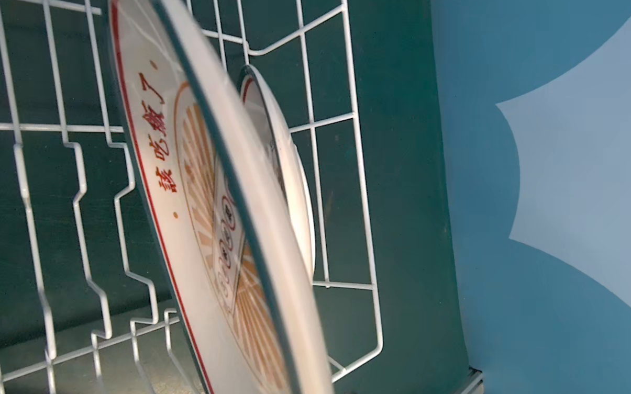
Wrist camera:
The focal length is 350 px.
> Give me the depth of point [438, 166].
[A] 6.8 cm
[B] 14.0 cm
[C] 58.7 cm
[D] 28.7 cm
[C]
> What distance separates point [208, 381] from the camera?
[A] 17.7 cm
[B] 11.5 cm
[A]
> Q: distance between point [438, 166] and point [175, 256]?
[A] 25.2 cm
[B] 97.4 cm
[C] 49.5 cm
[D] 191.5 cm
[C]
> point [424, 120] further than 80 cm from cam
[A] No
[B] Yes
[A]
